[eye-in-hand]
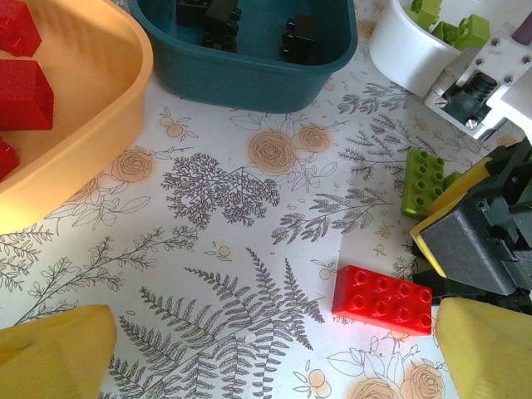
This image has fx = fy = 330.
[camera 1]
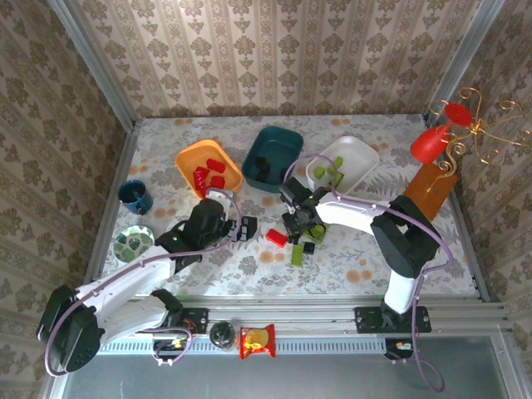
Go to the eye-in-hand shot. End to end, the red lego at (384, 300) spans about 6.6 cm.
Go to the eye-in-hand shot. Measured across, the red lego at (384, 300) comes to 3.3 cm.
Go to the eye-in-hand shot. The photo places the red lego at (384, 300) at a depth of 21.3 cm.
